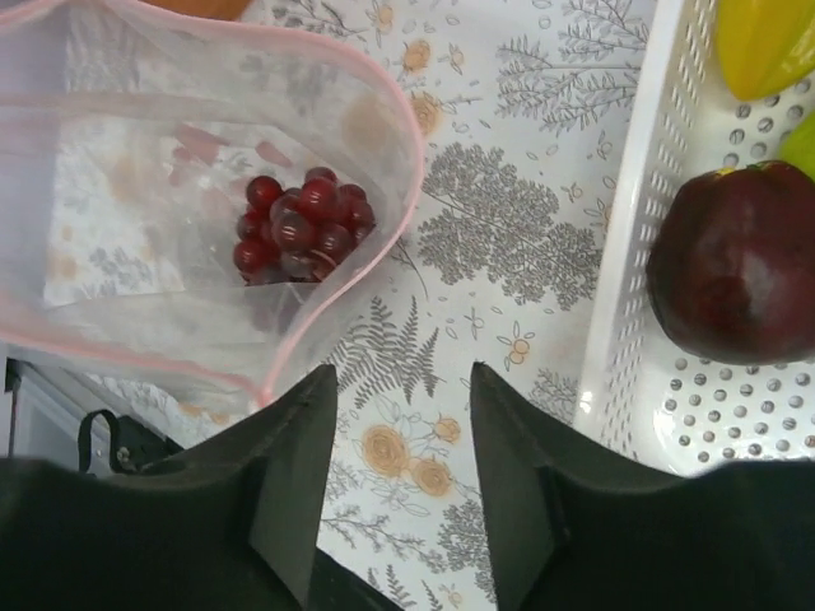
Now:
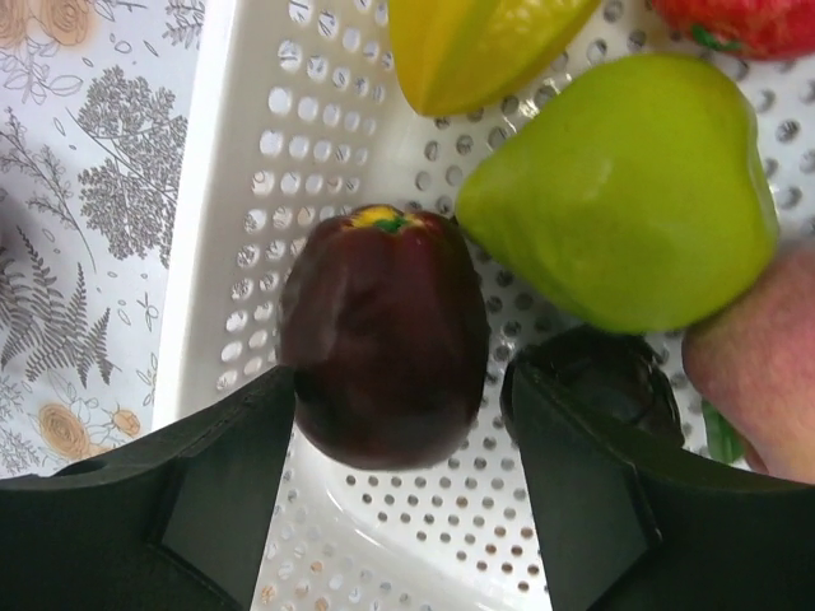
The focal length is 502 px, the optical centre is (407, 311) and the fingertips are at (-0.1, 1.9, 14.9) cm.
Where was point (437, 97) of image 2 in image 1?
[762, 83]
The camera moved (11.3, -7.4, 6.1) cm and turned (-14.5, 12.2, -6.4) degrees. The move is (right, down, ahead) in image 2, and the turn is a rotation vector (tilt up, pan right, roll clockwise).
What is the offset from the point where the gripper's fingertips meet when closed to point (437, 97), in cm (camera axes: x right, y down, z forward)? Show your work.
In image 1: (762, 83)
Lens distortion: small
Without the rotation = (762, 83) rotated by (14.5, -12.2, 6.4) degrees = (686, -11)
Disparity in x = 686 - 437 = 249 px
Pixels from centre = 686 - 407 = 279 px
Depth = (focal length * move right - pixels from centre * move ahead) / disparity = (502 * 11.3 - 279 * 6.1) / 249 = (5672.6 - 1701.9) / 249 = 3970.7 / 249 = 15.9 cm
Right of the camera = (x - centre x) * depth / focal length = (437 - 407) * 15.9 / 502 = 1.0 cm
Down from the camera = (y - centre y) * depth / focal length = (97 - 311) * 15.9 / 502 = -6.8 cm
Offset = (right, down, depth) - fingertips = (1.0, -6.8, 15.9) - (-0.1, 1.9, 14.9) = (1.1, -8.7, 1.0) cm
Is that point where the fingertips would close? no
